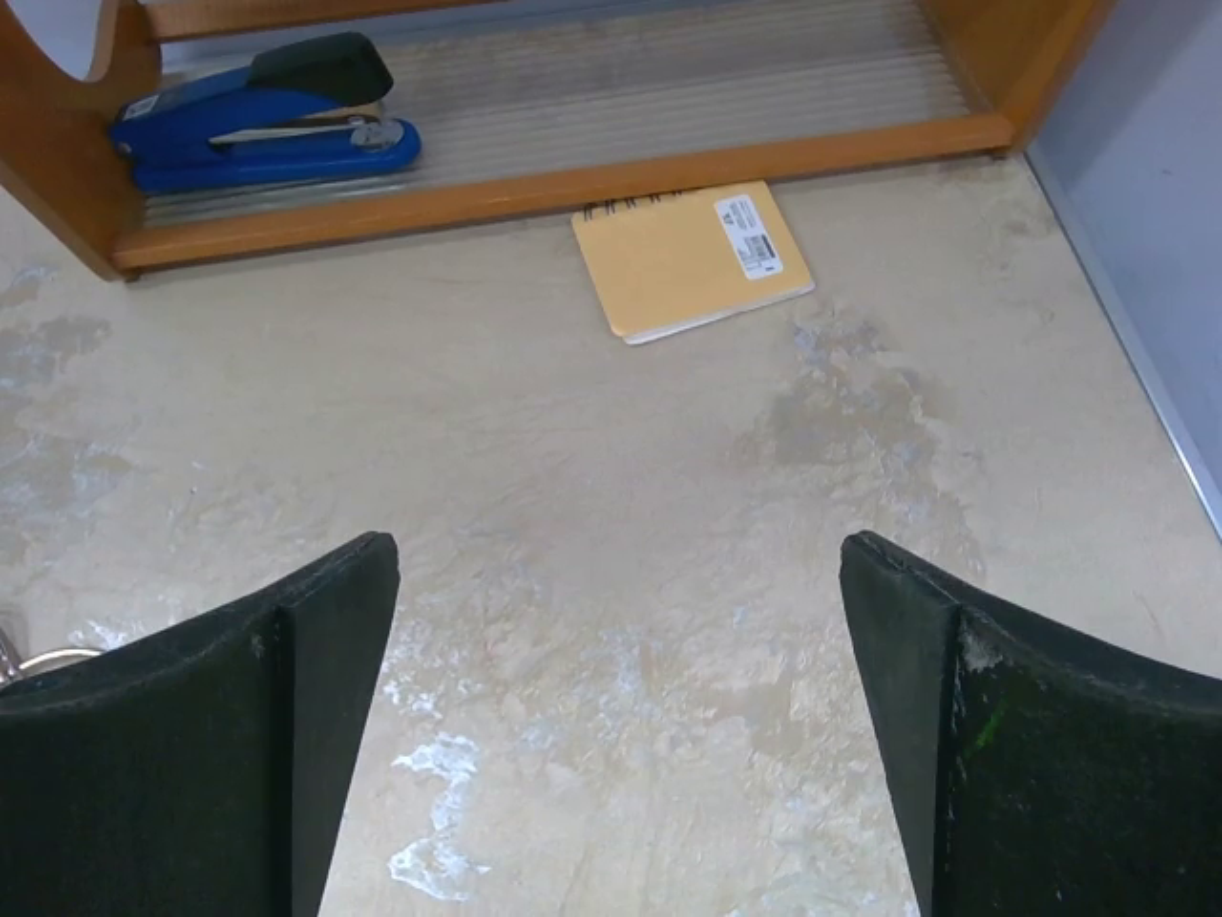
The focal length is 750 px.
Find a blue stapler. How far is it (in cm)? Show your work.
Position in the image: (226, 128)
Opposite edges: (115, 144), (377, 100)
Size in the image = sqrt((377 - 115)**2 + (144 - 100)**2) = 266 px
Physical size ~ 14.0 cm
Distance = focal length * physical size / size in the image = 750 * 14.0 / 266 = 39.5 cm
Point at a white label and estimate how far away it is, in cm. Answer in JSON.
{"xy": [749, 237], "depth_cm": 38.4}
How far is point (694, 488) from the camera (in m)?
0.34
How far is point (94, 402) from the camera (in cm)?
36.3
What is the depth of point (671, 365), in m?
0.37
